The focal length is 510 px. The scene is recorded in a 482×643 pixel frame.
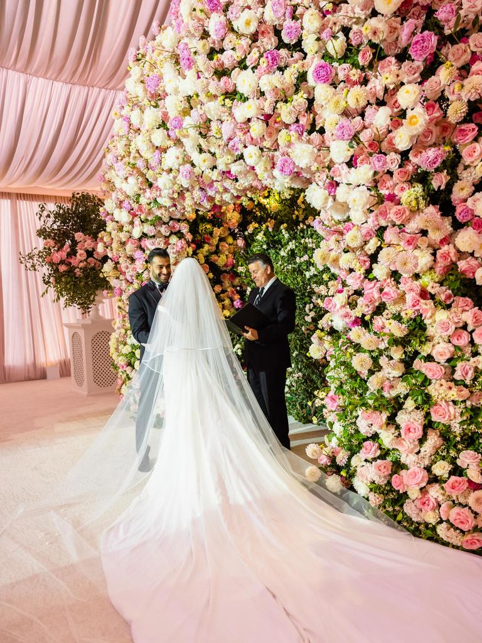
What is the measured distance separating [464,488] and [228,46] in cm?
251

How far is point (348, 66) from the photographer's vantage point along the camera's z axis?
2271mm

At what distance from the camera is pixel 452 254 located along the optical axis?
7.25 ft

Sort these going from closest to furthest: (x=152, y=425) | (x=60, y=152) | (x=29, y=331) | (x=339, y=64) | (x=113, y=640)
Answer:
1. (x=113, y=640)
2. (x=339, y=64)
3. (x=152, y=425)
4. (x=60, y=152)
5. (x=29, y=331)

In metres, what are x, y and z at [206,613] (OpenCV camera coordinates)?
(-0.13, 1.07, 1.88)

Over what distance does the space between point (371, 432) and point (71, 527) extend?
1.61 m

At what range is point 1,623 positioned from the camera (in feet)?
6.59

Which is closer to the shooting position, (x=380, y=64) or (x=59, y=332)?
(x=380, y=64)

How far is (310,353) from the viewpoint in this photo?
372 centimetres

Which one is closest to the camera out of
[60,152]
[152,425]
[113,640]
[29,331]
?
[113,640]

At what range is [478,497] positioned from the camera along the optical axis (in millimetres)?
2273

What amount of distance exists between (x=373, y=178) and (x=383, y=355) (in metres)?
0.85

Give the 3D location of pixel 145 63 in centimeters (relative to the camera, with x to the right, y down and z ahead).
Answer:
(-70, -189, 376)

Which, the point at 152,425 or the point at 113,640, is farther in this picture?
the point at 152,425

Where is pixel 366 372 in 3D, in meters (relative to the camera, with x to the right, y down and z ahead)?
(0.63, 0.25, 2.56)

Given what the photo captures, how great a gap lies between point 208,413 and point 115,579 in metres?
0.92

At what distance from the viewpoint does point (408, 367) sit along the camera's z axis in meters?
2.47

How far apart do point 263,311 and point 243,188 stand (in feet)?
2.98

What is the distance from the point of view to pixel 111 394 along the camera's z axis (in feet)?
22.9

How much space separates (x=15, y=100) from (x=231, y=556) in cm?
566

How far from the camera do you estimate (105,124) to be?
6570mm

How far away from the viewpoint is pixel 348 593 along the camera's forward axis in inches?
77.3

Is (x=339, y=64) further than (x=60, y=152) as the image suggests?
No
